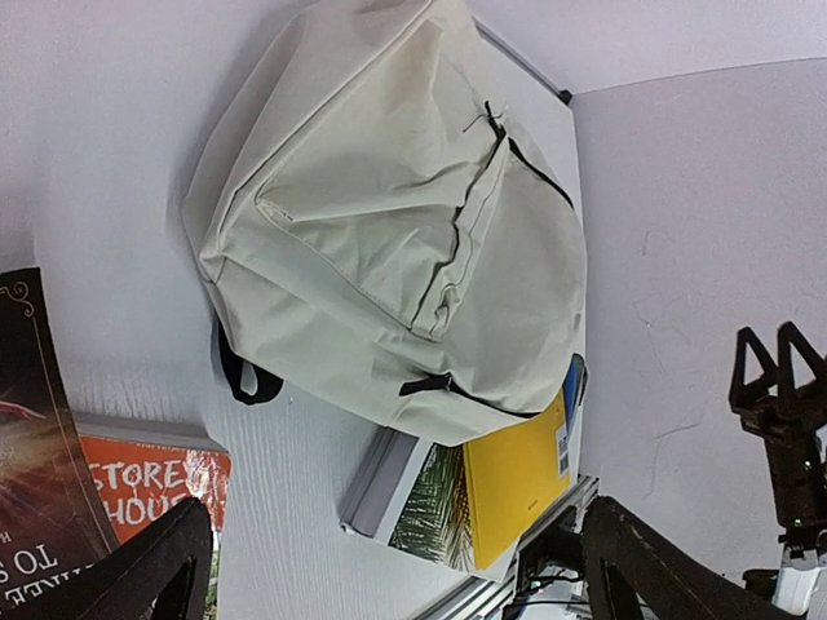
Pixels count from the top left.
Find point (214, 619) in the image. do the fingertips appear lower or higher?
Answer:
higher
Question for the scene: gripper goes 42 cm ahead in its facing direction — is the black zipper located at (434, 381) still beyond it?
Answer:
no
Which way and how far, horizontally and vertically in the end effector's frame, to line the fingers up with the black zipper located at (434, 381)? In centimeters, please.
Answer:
2 cm to the right / 10 cm down
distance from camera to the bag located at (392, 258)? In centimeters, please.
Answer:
~31 cm
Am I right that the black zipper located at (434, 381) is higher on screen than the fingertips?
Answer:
yes
